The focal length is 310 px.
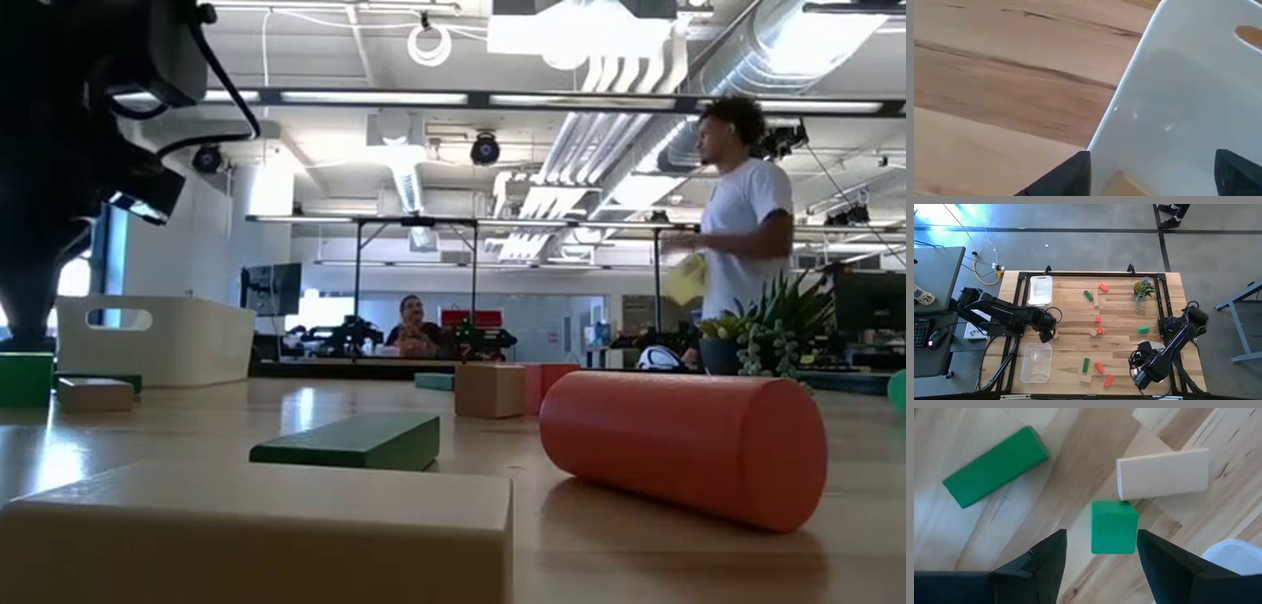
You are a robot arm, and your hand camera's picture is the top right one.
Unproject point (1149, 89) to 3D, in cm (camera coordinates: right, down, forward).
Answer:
(4.2, -0.6, 20.3)

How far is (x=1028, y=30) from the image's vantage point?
8.04 inches

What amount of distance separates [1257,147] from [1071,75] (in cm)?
13.9

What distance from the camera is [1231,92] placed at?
0.668 ft

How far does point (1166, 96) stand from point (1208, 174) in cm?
6.2

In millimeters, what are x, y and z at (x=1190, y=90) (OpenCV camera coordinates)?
(71, -5, 203)

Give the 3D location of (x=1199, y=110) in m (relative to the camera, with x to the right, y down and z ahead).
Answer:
(0.077, 0.009, 0.203)

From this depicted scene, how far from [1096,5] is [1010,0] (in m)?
0.06

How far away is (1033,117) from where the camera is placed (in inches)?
7.93

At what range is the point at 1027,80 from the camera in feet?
0.67

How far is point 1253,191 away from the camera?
2.89 inches

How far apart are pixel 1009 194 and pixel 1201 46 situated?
0.16m

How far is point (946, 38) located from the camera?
0.20 m

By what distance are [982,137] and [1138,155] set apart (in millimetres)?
101

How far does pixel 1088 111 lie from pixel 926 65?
0.10 metres

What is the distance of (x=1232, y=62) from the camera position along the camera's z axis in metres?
0.20

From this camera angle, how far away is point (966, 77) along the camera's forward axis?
202 mm

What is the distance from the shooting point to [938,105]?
0.660 ft
